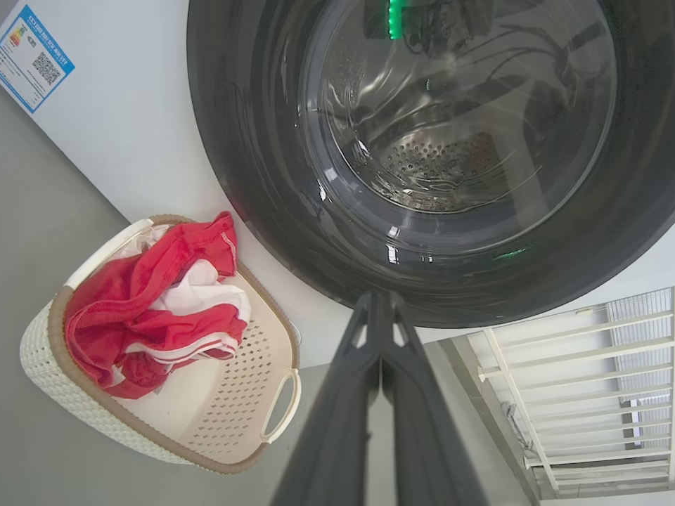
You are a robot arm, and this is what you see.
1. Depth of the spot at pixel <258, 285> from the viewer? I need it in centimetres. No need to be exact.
Roughly 54 centimetres.
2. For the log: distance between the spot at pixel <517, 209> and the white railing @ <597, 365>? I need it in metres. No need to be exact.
Straight line: 1.75 metres.
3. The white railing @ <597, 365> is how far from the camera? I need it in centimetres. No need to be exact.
It's 157 centimetres away.
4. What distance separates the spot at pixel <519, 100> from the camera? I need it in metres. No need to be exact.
I'd say 0.34 metres.
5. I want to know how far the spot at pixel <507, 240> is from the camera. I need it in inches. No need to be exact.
About 15 inches from the camera.
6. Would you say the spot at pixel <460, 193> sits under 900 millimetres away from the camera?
yes
